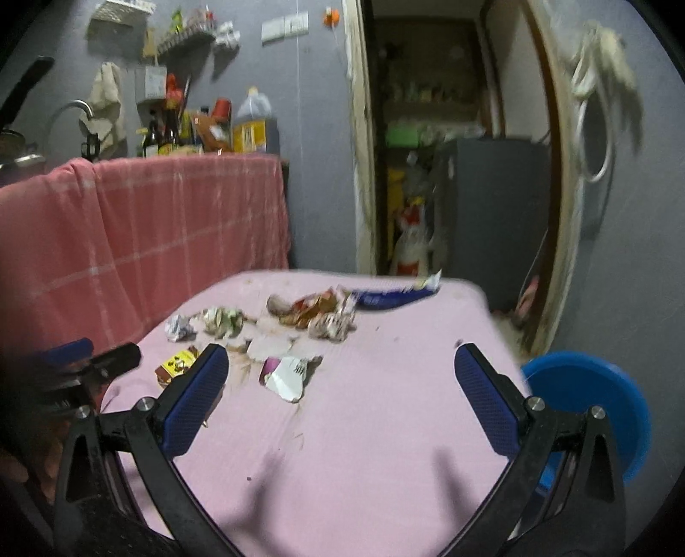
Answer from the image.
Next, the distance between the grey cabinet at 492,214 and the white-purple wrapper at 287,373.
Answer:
~1100 millimetres
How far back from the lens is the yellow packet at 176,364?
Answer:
It's 199 millimetres away.
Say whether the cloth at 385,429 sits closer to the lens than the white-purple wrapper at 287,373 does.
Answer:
yes
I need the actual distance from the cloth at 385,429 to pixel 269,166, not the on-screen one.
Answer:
647 millimetres or so.
